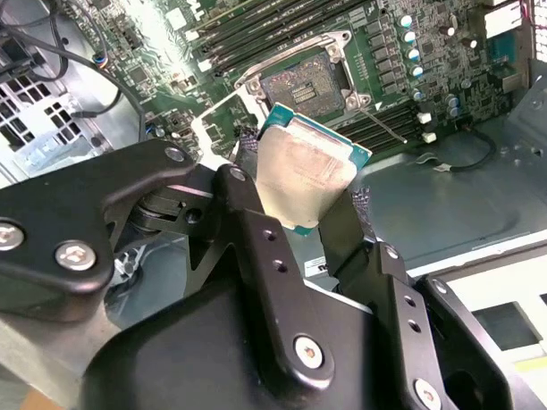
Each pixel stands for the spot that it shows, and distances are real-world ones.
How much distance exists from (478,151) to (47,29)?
362 millimetres

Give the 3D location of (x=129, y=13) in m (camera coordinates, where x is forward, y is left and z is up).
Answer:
(0.272, 0.112, 0.149)

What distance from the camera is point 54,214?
0.216ft

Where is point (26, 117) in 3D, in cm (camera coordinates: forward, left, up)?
(27.8, 19.7, 7.0)

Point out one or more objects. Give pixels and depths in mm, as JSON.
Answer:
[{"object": "cpu", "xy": [307, 166], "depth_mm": 143}]

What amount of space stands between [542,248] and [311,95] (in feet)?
0.651

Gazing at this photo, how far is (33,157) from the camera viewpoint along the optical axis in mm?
270

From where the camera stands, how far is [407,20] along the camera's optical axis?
265 millimetres

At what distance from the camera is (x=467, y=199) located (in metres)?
0.260

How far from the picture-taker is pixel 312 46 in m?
0.282

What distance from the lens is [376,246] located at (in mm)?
122

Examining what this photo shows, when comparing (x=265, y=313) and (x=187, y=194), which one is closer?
(x=265, y=313)

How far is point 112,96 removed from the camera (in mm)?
321

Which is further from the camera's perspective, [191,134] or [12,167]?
[191,134]

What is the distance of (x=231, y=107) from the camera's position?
1.027 feet

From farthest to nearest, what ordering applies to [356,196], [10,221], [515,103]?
[515,103], [356,196], [10,221]

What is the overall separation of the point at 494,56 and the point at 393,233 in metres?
0.167

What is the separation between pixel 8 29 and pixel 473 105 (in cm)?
36.3
